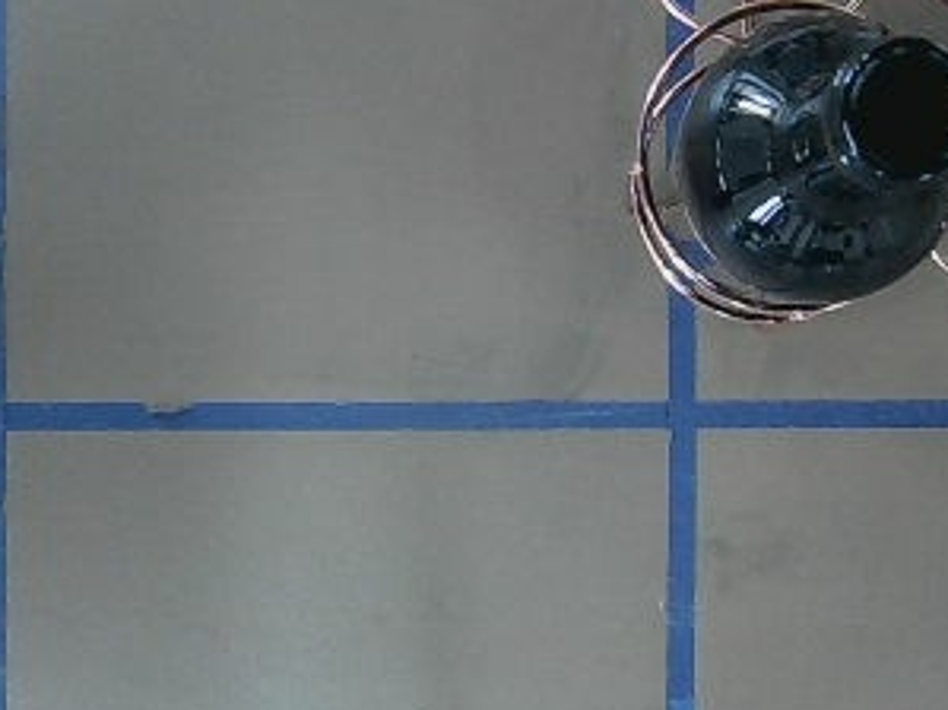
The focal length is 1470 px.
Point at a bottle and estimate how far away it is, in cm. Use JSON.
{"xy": [829, 125], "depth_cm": 27.2}
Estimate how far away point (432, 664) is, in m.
0.516
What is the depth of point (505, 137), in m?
0.513
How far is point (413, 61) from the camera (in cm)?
51.3
